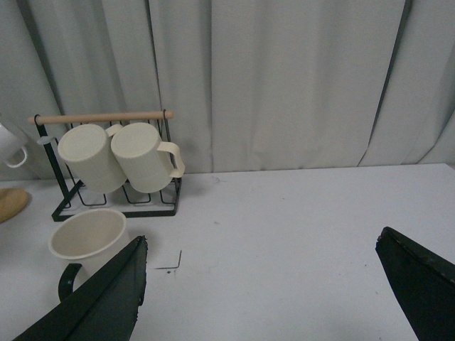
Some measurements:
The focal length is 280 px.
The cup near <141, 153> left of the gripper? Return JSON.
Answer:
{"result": true}
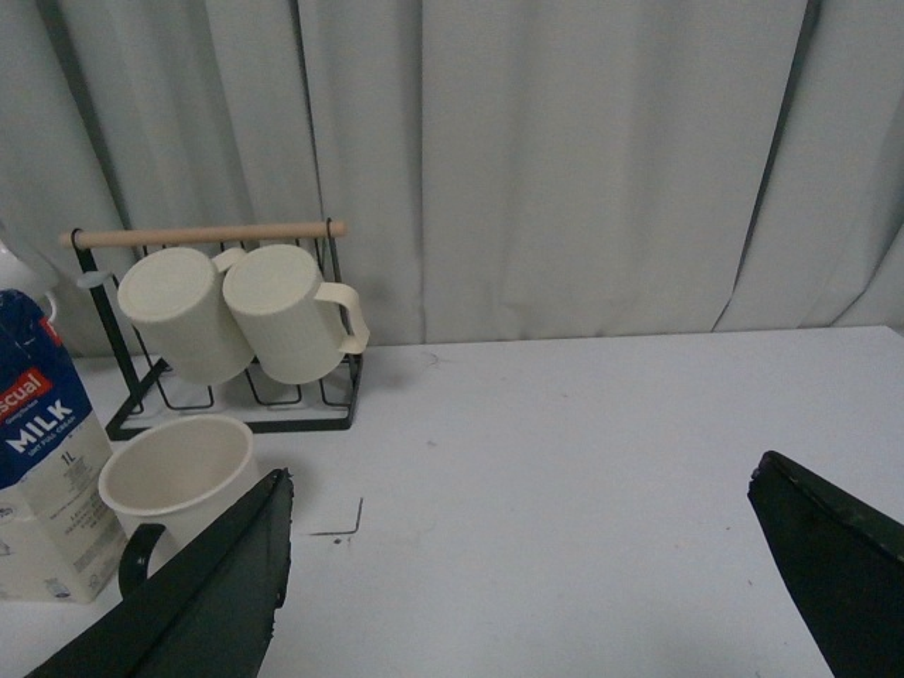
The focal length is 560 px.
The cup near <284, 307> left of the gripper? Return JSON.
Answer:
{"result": true}
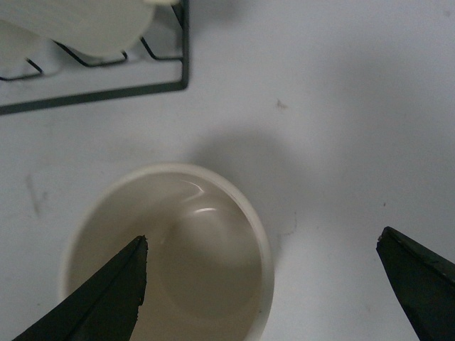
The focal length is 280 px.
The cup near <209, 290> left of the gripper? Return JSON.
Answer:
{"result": true}
